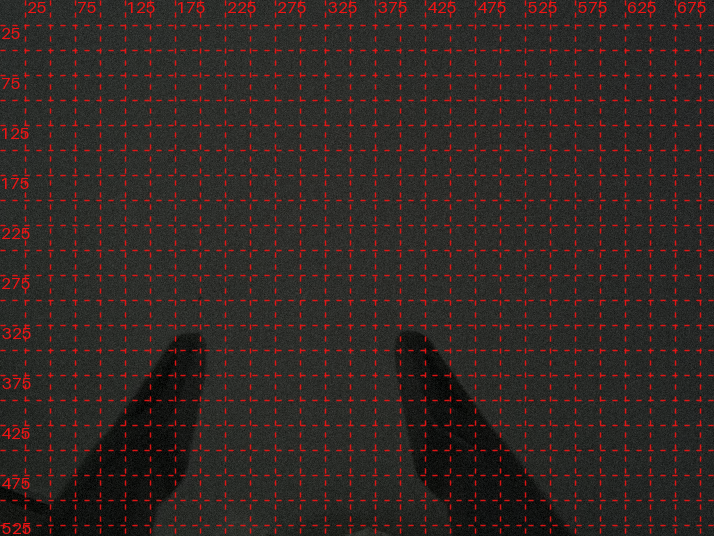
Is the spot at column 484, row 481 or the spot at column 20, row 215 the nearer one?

the spot at column 484, row 481

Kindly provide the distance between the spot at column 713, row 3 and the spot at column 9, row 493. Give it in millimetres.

1507 millimetres

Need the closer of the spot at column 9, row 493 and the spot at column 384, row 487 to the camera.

the spot at column 384, row 487

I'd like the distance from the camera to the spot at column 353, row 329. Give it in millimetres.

648 millimetres

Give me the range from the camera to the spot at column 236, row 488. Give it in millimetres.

803 millimetres

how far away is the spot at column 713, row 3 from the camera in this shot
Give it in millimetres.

441 millimetres

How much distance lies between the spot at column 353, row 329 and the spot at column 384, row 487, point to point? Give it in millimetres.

243 millimetres

